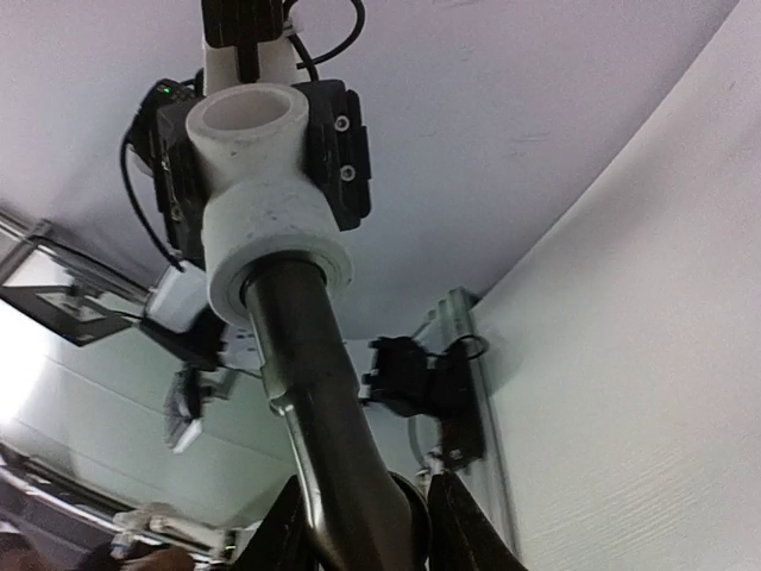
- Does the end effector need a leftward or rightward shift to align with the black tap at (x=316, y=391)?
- Left
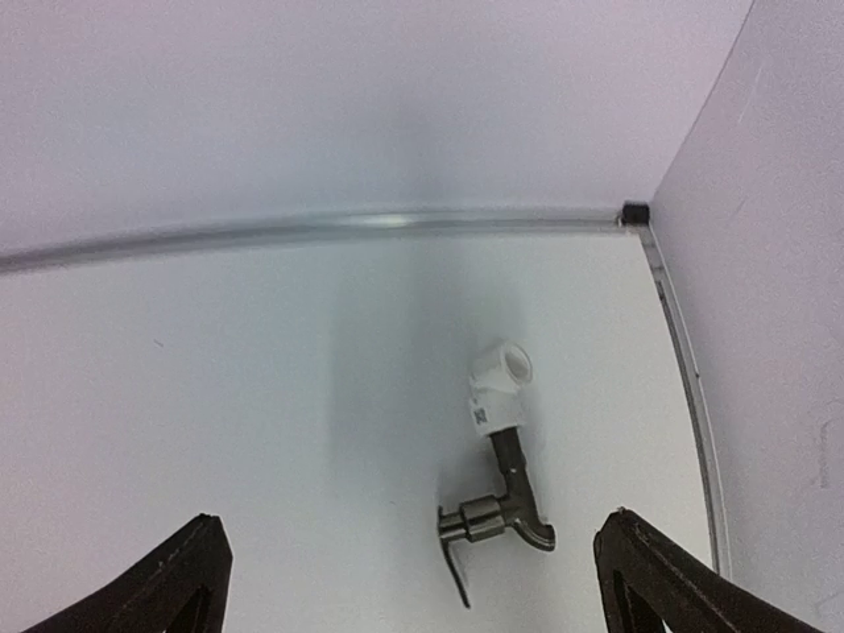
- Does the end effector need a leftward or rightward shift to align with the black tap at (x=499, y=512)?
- Right
